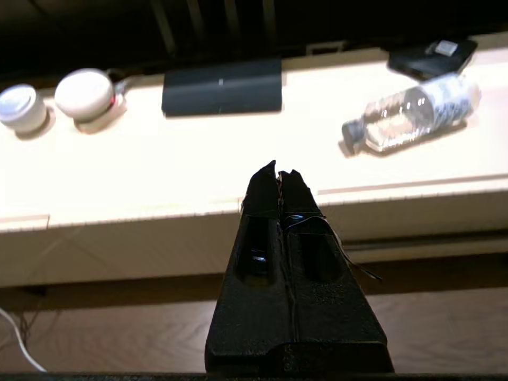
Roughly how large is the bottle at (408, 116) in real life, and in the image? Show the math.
True size ≈ 19.6 cm
Opposite edges: (344, 140), (479, 90)
Size in the image = √((479 − 344)² + (140 − 90)²) = 144 px
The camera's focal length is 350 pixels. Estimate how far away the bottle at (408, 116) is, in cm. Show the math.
Distance = focal length × true size ÷ size in the image = 350 × 19.6 ÷ 144 = 47.6 cm
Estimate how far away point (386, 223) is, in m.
0.575
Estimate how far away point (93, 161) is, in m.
0.591
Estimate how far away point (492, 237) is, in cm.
61.7
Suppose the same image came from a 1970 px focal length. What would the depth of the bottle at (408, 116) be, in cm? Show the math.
Distance = focal length × true size ÷ size in the image = 1970 × 19.6 ÷ 144 = 268.1 cm
